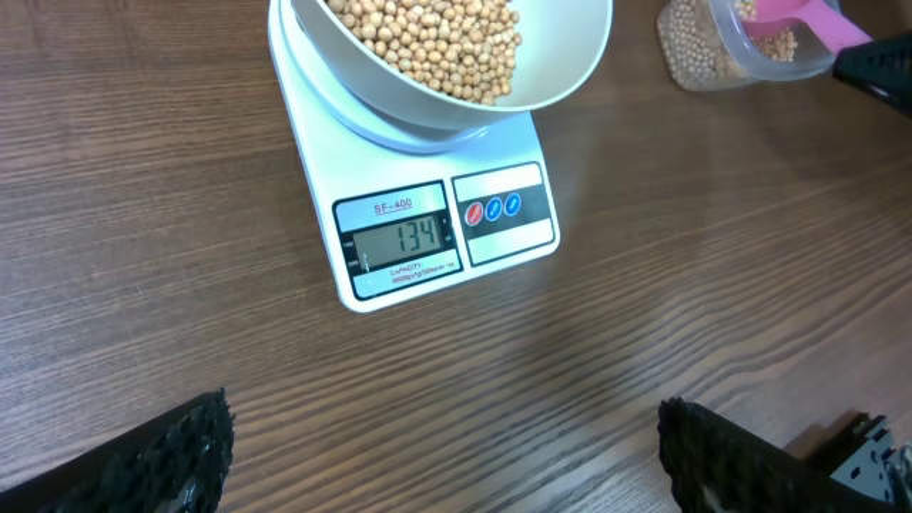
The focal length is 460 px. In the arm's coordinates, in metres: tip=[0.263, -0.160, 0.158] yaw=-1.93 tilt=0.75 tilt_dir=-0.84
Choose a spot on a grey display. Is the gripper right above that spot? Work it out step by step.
Grey display: at (406, 240)
Spot straight below the gripper: (328, 373)
Gap right in the image ~ 0.036 m
Gap up in the image ~ 0.074 m
Image right, in the arm's axes = (cos(yaw), sin(yaw)) = (cos(-1.93), sin(-1.93)) = (-0.352, -0.936)
Image up, in the arm's axes = (-sin(yaw), cos(yaw)) = (0.936, -0.352)
Move = gap right * image right + gap up * image up = 0.036 * (-0.352, -0.936) + 0.074 * (0.936, -0.352) = (0.057, -0.060) m
Target = tip + move = (0.263, -0.160) + (0.057, -0.060) = (0.320, -0.220) m
Length of the move = sqrt(0.057**2 + (-0.060)**2) = 0.083 m
Lined up (within 0.02 m)? 0.083 >= 0.02, so no
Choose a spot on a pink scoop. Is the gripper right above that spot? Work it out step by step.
Pink scoop: at (837, 33)
Spot straight below the gripper: (328, 373)
Gap right in the image ~ 0.316 m
Gap up in the image ~ 0.233 m
Image right, in the arm's axes = (cos(yaw), sin(yaw)) = (cos(-1.93), sin(-1.93)) = (-0.352, -0.936)
Image up, in the arm's axes = (-sin(yaw), cos(yaw)) = (0.936, -0.352)
Move = gap right * image right + gap up * image up = 0.316 * (-0.352, -0.936) + 0.233 * (0.936, -0.352) = (0.107, -0.378) m
Target = tip + move = (0.263, -0.160) + (0.107, -0.378) = (0.370, -0.538) m
Length of the move = sqrt(0.107**2 + (-0.378)**2) = 0.393 m
Lined up (within 0.02 m)? 0.393 >= 0.02, so no
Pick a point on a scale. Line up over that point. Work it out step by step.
Scale: at (435, 201)
Spot straight below the gripper: (328, 373)
Gap right in the image ~ 0.052 m
Gap up in the image ~ 0.098 m
Image right, in the arm's axes = (cos(yaw), sin(yaw)) = (cos(-1.93), sin(-1.93)) = (-0.352, -0.936)
Image up, in the arm's axes = (-sin(yaw), cos(yaw)) = (0.936, -0.352)
Move = gap right * image right + gap up * image up = 0.052 * (-0.352, -0.936) + 0.098 * (0.936, -0.352) = (0.073, -0.083) m
Target = tip + move = (0.263, -0.160) + (0.073, -0.083) = (0.336, -0.243) m
Length of the move = sqrt(0.073**2 + (-0.083)**2) = 0.111 m
Lined up already (within 0.02 m)? 0.111 >= 0.02, so no
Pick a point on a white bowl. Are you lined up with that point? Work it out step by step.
White bowl: at (565, 26)
Spot straight below the gripper: (328, 373)
Gap right in the image ~ 0.105 m
Gap up in the image ~ 0.191 m
Image right, in the arm's axes = (cos(yaw), sin(yaw)) = (cos(-1.93), sin(-1.93)) = (-0.352, -0.936)
Image up, in the arm's axes = (-sin(yaw), cos(yaw)) = (0.936, -0.352)
Move = gap right * image right + gap up * image up = 0.105 * (-0.352, -0.936) + 0.191 * (0.936, -0.352) = (0.142, -0.166) m
Target = tip + move = (0.263, -0.160) + (0.142, -0.166) = (0.405, -0.326) m
Length of the move = sqrt(0.142**2 + (-0.166)**2) = 0.218 m
Lined up (within 0.02 m)? 0.218 >= 0.02, so no
